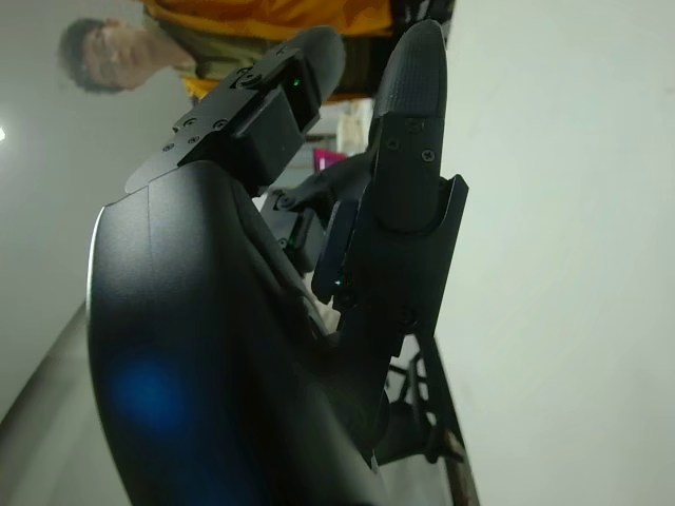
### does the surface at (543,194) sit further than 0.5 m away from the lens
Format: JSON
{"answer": false}

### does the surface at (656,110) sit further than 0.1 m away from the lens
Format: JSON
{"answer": true}

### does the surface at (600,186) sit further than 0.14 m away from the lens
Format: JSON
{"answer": true}

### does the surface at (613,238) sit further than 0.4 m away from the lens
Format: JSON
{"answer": false}

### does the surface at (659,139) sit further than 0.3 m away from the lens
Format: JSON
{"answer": false}

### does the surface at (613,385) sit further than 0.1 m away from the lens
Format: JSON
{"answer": true}

